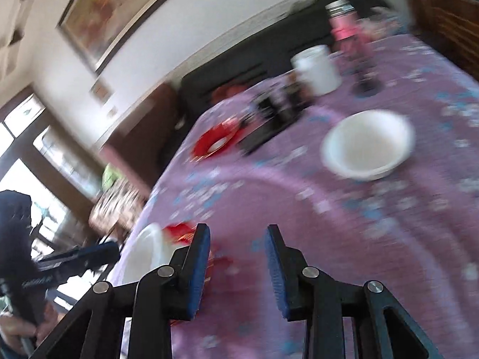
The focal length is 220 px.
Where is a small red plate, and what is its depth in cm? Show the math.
Location: (214, 141)
Edge pixels: (191, 155), (240, 126)
Apparent size = sqrt((240 - 191)^2 + (155 - 126)^2) = 57 px
True size ≈ 16.7 cm
Distance from the camera = focal length * true size / apparent size = 220 * 16.7 / 57 = 64.5 cm
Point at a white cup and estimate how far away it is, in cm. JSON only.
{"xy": [313, 64], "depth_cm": 44.1}
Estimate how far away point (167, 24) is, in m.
1.56
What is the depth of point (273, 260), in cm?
9.2
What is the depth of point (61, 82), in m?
2.15
